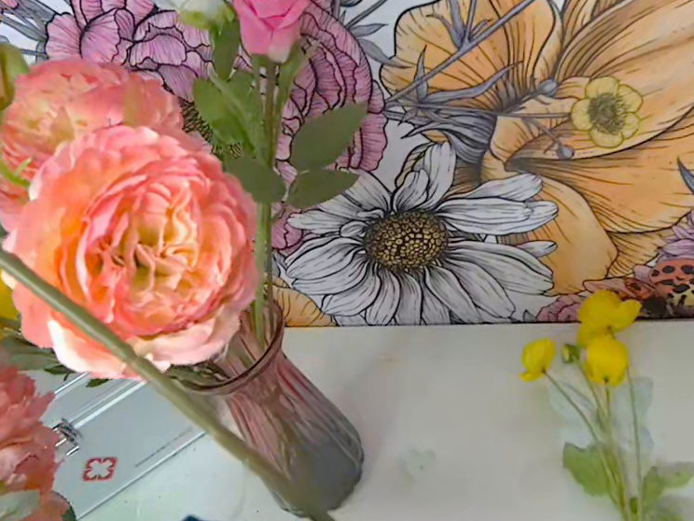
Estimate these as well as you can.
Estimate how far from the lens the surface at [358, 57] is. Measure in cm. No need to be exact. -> The surface at [358, 57] sits about 57 cm away.
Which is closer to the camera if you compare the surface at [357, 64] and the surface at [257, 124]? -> The surface at [257, 124] is the nearer one.
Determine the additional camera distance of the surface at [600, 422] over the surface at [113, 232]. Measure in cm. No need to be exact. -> About 40 cm.
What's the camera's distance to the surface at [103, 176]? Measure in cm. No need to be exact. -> I'd estimate 19 cm.
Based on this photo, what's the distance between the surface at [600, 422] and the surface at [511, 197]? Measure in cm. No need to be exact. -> Close to 22 cm.
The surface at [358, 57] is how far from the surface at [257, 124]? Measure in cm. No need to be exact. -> I'd say 14 cm.
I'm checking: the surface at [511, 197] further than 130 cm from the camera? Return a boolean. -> false
